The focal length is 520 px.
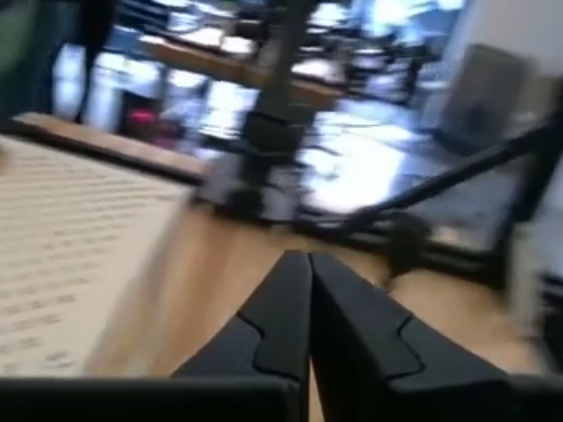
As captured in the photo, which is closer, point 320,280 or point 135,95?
point 320,280

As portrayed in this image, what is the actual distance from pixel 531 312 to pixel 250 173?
415 mm

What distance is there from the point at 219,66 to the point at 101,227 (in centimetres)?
175.9

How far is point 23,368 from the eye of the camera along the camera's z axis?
0.204m

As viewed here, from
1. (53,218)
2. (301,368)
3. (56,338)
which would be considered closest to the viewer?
(301,368)

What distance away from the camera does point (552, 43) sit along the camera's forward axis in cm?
440.4

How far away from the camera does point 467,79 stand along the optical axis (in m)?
3.650

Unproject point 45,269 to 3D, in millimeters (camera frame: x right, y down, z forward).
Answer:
(-121, 30, 263)

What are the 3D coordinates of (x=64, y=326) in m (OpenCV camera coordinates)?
(-0.098, 0.052, 0.232)

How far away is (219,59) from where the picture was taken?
6.550ft

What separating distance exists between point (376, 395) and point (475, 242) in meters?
0.815

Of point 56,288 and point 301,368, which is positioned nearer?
point 301,368

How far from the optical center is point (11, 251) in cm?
26.8

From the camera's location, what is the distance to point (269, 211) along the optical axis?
2.404 feet

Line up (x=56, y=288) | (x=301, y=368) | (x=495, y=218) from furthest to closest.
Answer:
1. (x=495, y=218)
2. (x=56, y=288)
3. (x=301, y=368)

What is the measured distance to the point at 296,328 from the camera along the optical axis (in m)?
0.072

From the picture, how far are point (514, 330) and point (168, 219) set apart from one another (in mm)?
520

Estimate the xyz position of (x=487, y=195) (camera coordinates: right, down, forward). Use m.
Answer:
(0.301, -0.023, 0.771)

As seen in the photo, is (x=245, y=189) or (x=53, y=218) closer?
(x=53, y=218)

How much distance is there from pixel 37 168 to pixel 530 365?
0.563m

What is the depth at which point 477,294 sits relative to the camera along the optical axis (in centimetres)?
74.0

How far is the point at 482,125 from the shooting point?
11.966 ft

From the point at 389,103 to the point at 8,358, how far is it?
8.663 ft
